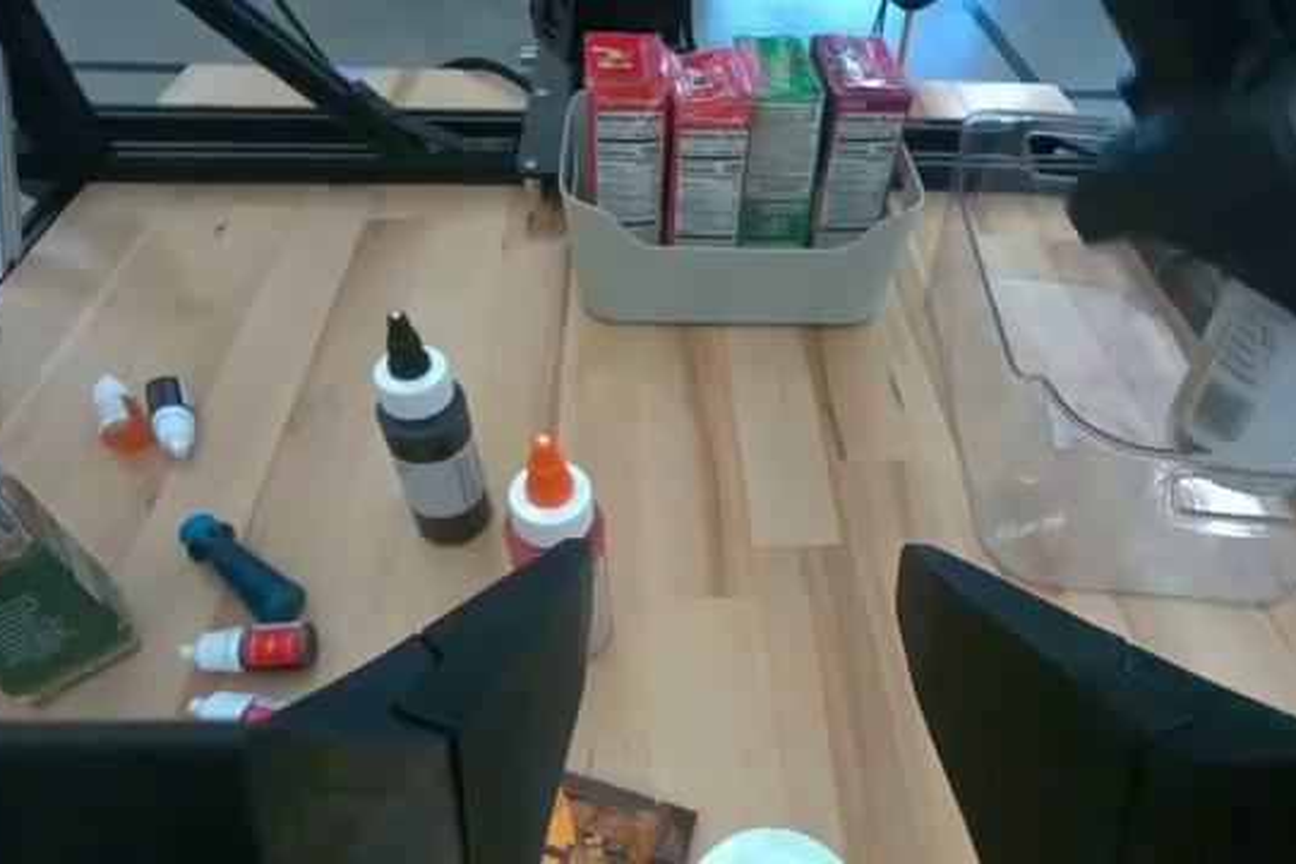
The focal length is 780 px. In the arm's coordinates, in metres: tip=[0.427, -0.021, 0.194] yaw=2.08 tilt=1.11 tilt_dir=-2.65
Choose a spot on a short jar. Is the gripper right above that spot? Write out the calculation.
Short jar: pixel (1251, 361)
Spot straight below the gripper: below the picture
Offset right in the picture ≈ 0.210 m
Offset up in the picture ≈ 0.165 m
Picture right, in the arm's axes = (cos(yaw), sin(yaw)) = (cos(2.08), sin(2.08)) = (-0.487, 0.873)
Picture up, in the arm's axes = (-sin(yaw), cos(yaw)) = (-0.873, -0.487)
Move = offset right × picture right + offset up × picture up = 0.210 × (-0.487, 0.873) + 0.165 × (-0.873, -0.487) = (-0.246, 0.103) m
New position = tip + move = (0.427, -0.021) + (-0.246, 0.103) = (0.181, 0.082) m
Distance to move = √((-0.246)² + 0.103²) = 0.267 m
Lined up (within 0.02 m)? 0.267 ≥ 0.02, so no
